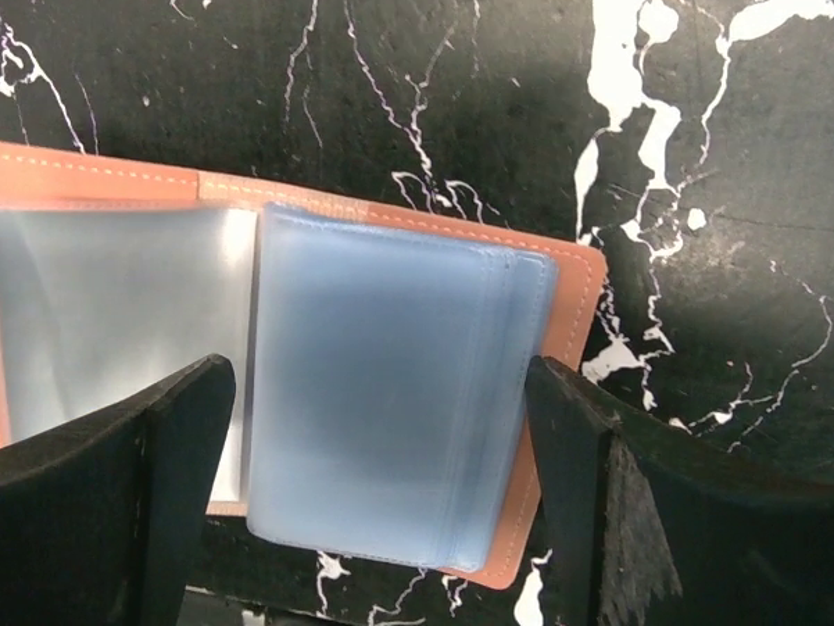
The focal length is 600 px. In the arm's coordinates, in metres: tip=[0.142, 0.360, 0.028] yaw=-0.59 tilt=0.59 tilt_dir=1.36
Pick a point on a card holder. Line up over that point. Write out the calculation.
Card holder: pixel (403, 314)
Where the gripper would land: (377, 366)
Gap right in the image ≈ 0.006 m
Gap up in the image ≈ 0.014 m
Image right, in the arm's axes = (cos(yaw), sin(yaw)) = (cos(-0.59), sin(-0.59)) = (0.831, -0.556)
Image up, in the arm's axes = (-sin(yaw), cos(yaw)) = (0.556, 0.831)
Move = gap right × image right + gap up × image up = 0.006 × (0.831, -0.556) + 0.014 × (0.556, 0.831) = (0.013, 0.008) m
Target = tip + move = (0.142, 0.360) + (0.013, 0.008) = (0.155, 0.368) m
Distance to move = √(0.013² + 0.008²) = 0.015 m
Lined up before moving (within 0.02 m)? 0.015 < 0.02, so yes
